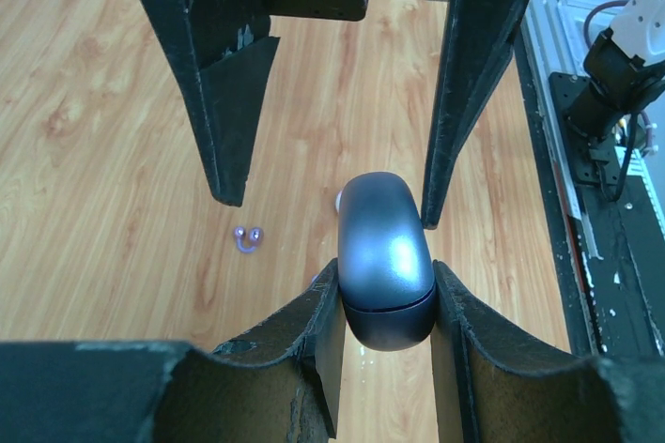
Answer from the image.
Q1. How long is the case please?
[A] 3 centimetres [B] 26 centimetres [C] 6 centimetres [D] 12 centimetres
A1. C

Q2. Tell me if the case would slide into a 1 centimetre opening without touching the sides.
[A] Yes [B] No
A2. B

